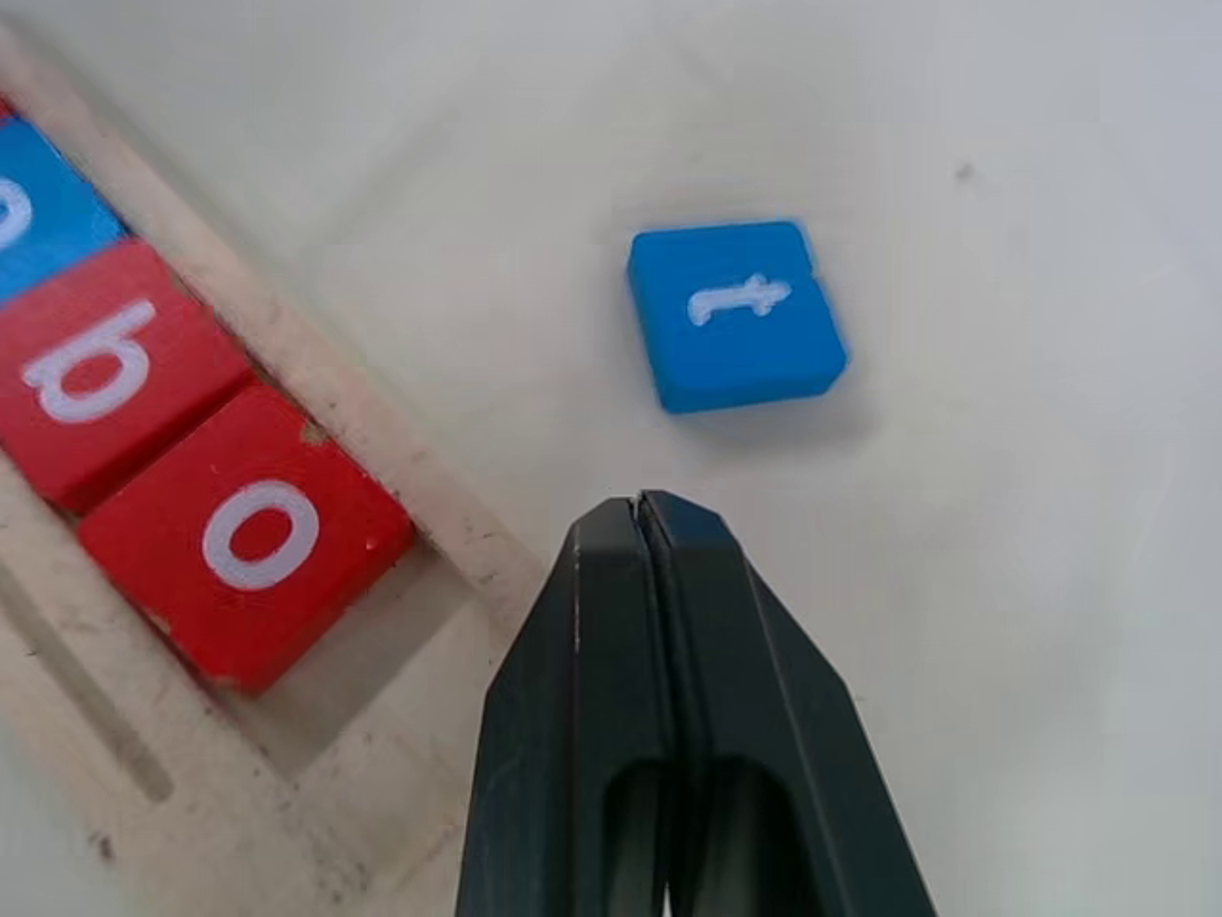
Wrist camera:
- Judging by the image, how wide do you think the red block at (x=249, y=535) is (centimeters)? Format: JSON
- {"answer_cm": 3.4}
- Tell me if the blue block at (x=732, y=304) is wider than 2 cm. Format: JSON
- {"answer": true}
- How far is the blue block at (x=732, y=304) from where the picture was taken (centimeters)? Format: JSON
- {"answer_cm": 13.5}
